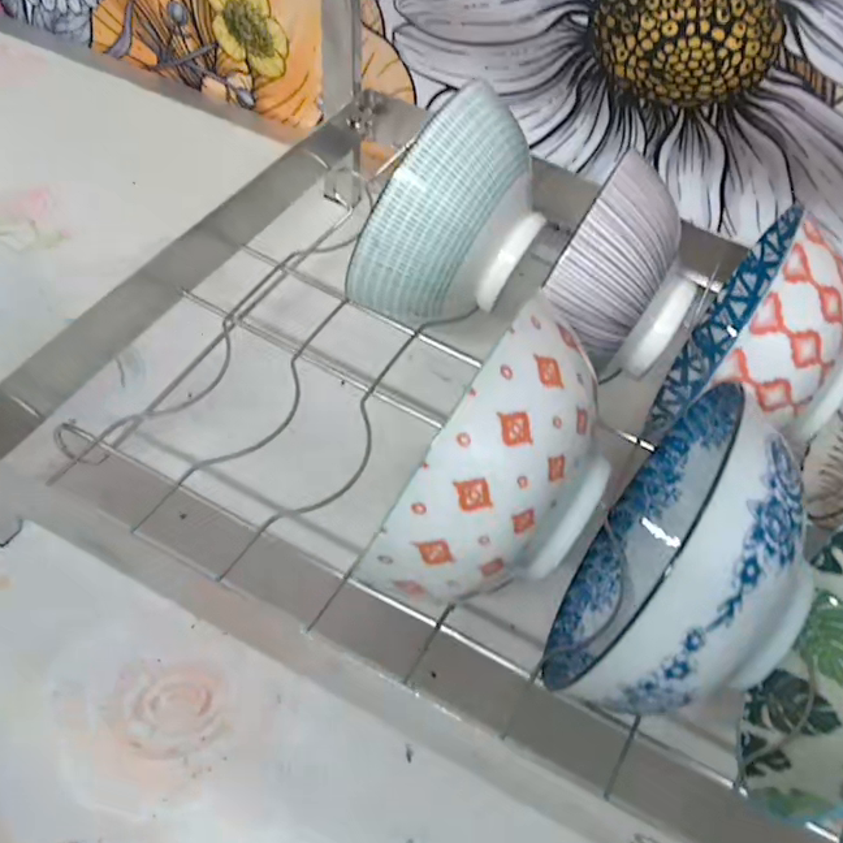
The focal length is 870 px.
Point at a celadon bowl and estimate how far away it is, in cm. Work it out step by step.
Location: (449, 204)
Edge pixels: (393, 321), (516, 121)
Size in pixels = sqrt((516 - 393)**2 + (321 - 121)**2) = 235 px
Real size ~ 9.9 cm
Distance = focal length * real size / size in pixels = 870 * 9.9 / 235 = 36.7 cm
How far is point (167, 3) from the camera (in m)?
0.59
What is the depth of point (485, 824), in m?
0.32
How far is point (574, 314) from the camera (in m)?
0.35
